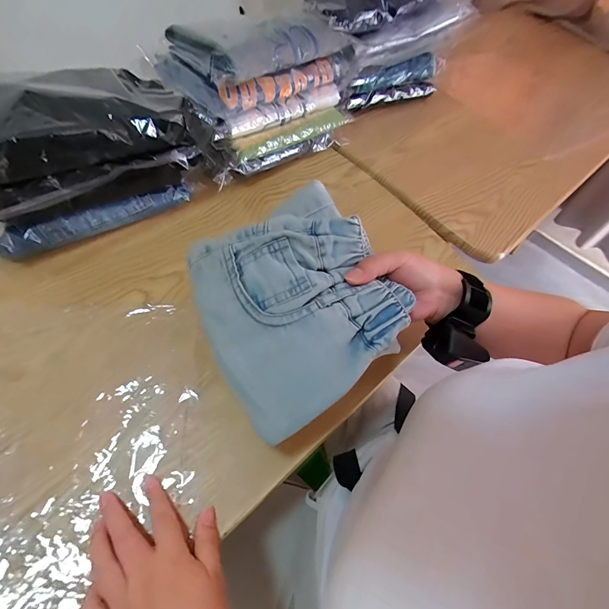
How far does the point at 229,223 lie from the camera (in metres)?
0.501

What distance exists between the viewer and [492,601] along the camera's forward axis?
15.6 centimetres

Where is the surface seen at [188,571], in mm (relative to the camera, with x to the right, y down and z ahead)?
(-91, 208, 259)

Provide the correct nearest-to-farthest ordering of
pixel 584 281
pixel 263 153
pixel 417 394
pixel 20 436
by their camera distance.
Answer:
pixel 20 436, pixel 263 153, pixel 417 394, pixel 584 281

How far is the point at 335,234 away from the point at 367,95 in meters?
0.511

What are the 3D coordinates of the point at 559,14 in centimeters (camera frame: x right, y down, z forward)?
(89.6, -102.0, 117.0)

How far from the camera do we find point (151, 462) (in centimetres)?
32.1

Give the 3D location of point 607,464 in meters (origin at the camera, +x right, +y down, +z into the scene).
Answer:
(0.148, 0.078, 0.163)

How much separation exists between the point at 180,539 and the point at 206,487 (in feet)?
0.150

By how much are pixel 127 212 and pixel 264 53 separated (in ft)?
0.912

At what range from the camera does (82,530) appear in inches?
11.13

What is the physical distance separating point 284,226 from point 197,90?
0.294 m

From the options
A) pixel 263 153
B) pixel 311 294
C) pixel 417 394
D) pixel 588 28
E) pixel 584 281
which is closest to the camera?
pixel 311 294

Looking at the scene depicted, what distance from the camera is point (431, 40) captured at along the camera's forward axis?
1.971ft

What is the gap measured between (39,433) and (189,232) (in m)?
0.290

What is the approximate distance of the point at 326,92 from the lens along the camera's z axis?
0.563 meters

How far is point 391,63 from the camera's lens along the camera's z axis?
24.83 inches

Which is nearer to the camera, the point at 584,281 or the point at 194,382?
the point at 194,382

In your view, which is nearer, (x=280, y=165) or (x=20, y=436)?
(x=20, y=436)

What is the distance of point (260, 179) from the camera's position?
544 mm

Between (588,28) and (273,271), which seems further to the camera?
(588,28)

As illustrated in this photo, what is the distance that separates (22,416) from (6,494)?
0.223 feet

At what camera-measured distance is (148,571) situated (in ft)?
0.841
